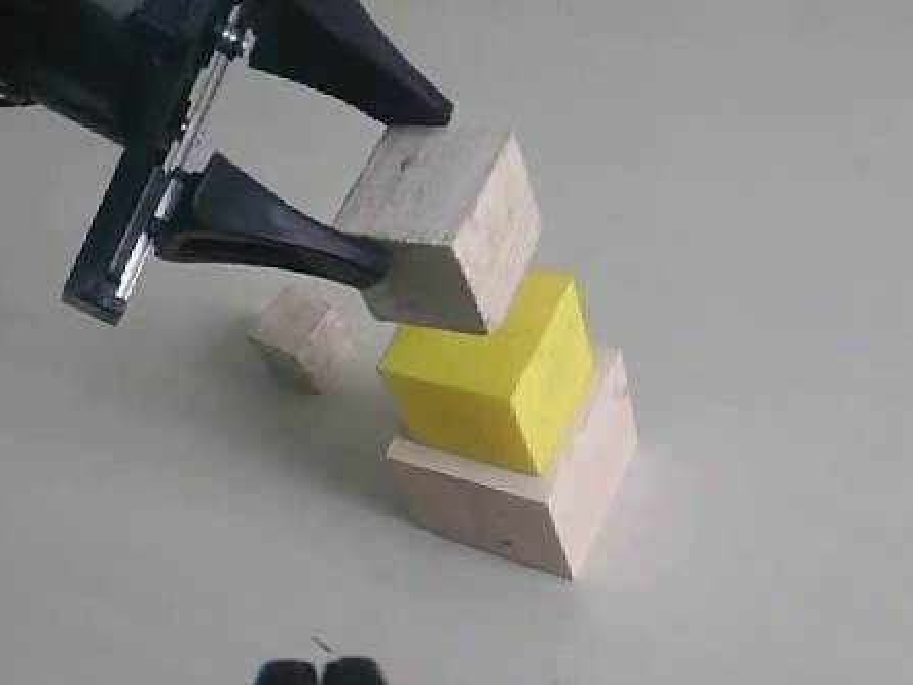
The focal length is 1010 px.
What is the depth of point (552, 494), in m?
0.423
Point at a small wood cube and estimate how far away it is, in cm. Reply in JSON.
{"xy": [441, 194], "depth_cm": 32.8}
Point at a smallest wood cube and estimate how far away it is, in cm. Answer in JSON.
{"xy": [299, 338], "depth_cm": 57.1}
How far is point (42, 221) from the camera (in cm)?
77.8
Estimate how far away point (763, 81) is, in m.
0.599
